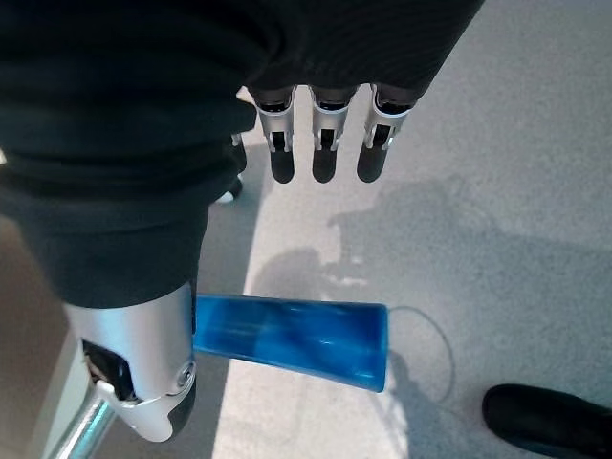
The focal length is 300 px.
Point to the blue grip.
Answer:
(287, 339)

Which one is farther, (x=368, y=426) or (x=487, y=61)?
(x=487, y=61)

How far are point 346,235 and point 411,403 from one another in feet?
0.853

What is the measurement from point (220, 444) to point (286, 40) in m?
0.533

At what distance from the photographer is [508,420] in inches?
13.88

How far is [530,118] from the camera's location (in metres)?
0.487

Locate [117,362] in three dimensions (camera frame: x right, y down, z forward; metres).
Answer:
(-0.049, 0.033, 0.085)

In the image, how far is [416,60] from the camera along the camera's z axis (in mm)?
86

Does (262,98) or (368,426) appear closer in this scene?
(262,98)

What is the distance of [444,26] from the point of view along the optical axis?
73mm

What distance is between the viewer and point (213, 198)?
0.069m

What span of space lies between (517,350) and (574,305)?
92mm

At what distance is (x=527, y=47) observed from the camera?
53.3 cm

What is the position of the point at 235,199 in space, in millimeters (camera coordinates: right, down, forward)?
(-114, -91, 619)

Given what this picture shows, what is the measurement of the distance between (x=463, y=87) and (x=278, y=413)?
0.633 metres

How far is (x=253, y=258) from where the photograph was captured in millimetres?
555

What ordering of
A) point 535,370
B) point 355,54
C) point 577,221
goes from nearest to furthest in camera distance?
point 355,54 → point 535,370 → point 577,221

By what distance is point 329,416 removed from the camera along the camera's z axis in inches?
16.72
